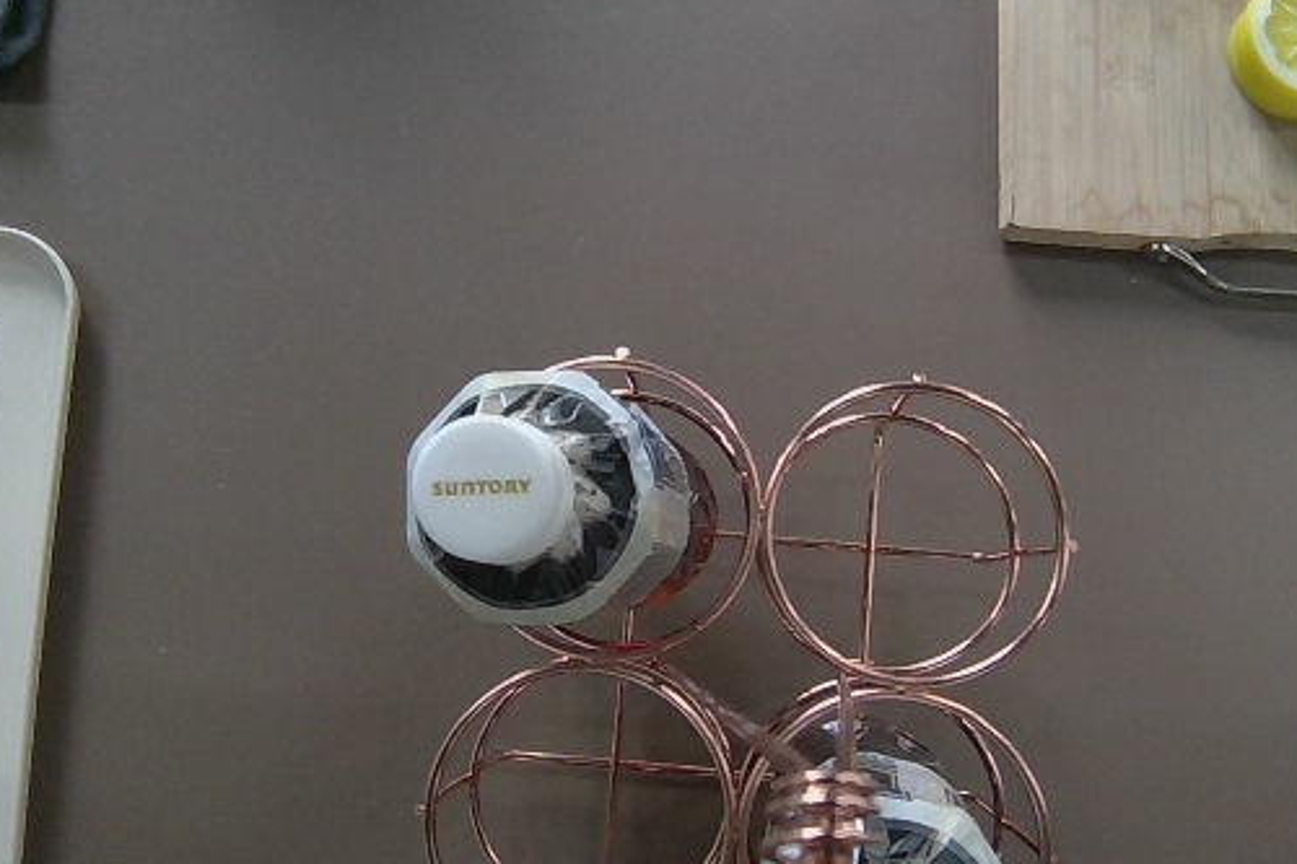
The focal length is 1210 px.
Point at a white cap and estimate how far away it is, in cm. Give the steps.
Position in the image: (491, 496)
Edges: (411, 490), (571, 490)
Size in the image = 571 - 411 = 160 px
Real size ≈ 3.8 cm
Depth = focal length * real size / size in the image = 1210 * 3.8 / 160 = 28.7 cm
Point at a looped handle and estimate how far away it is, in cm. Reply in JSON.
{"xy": [1166, 250], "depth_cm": 50.1}
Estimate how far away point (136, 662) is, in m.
0.46
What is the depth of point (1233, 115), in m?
0.52
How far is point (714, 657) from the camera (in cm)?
46.8
